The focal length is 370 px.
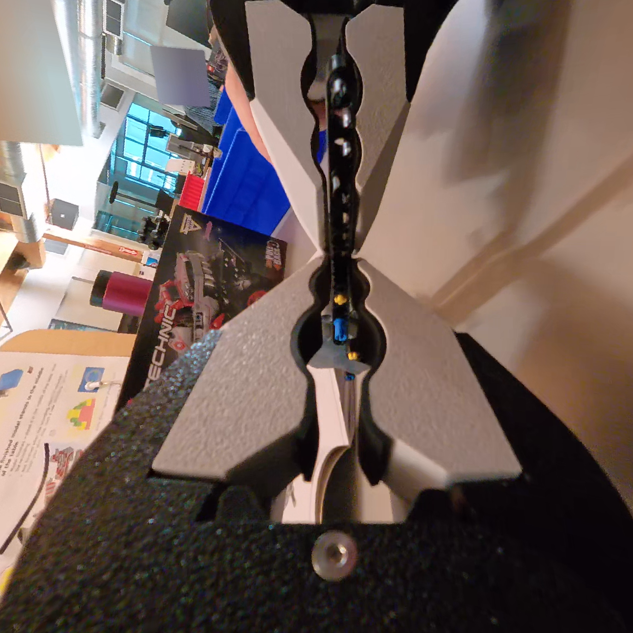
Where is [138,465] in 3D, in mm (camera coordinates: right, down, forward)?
(-31, 26, 69)

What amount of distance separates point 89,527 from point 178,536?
1.6 cm

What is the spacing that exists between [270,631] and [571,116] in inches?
7.74

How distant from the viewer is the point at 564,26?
0.526ft

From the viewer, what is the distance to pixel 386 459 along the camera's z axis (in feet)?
0.233

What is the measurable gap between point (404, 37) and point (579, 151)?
85mm

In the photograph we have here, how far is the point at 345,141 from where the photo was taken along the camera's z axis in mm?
108

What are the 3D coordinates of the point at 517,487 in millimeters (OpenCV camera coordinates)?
(34, 28, 62)

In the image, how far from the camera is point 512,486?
0.062m

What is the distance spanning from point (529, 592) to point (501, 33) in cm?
26.2

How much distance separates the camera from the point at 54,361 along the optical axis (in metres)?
0.483

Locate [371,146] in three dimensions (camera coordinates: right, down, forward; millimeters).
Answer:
(22, -67, 140)

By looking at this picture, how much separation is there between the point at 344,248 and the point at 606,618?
109 millimetres

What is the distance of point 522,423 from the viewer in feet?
0.234

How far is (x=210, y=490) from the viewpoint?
6.4cm

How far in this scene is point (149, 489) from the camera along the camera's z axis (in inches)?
2.55

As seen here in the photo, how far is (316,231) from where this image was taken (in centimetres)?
14.4
